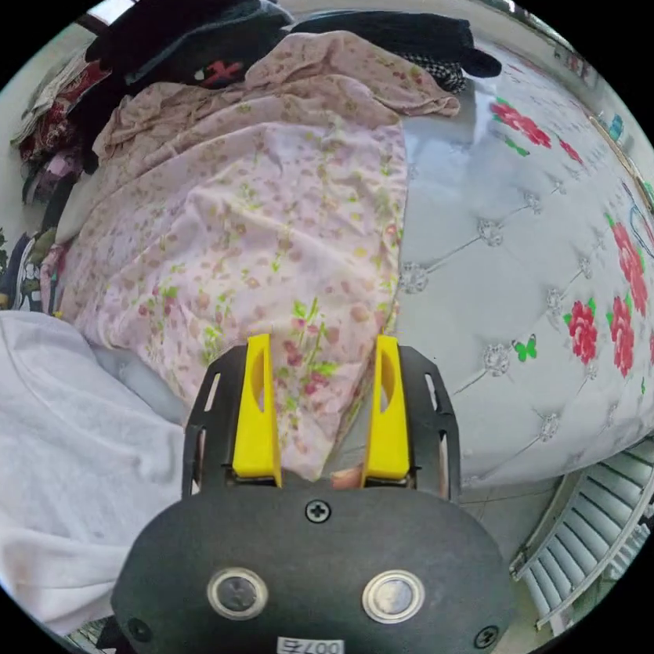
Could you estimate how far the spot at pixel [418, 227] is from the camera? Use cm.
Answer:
Around 23.0 cm.
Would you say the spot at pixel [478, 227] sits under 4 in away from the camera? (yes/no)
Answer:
No
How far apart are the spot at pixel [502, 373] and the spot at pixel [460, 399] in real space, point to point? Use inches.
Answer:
Roughly 2.3 in in a straight line.
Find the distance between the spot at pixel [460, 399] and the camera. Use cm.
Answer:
I'd say 19.8 cm.
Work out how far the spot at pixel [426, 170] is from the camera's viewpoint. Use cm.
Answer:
That's 23.9 cm.
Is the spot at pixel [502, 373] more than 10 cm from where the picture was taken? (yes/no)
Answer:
Yes
